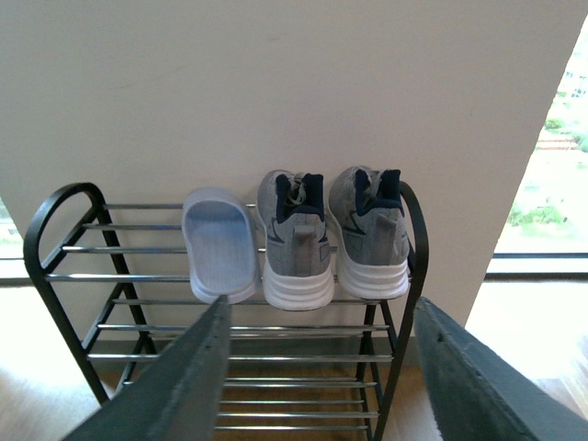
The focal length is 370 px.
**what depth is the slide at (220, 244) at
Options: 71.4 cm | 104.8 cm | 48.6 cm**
48.6 cm

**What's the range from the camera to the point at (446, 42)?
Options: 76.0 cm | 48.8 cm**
48.8 cm

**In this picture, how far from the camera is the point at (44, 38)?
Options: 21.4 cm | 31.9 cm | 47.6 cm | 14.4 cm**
47.6 cm

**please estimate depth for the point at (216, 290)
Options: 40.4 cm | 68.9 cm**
40.4 cm

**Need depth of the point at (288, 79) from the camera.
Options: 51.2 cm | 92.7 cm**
51.2 cm

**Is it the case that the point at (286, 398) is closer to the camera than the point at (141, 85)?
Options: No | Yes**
No

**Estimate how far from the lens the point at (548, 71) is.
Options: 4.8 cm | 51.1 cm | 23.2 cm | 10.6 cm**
51.1 cm

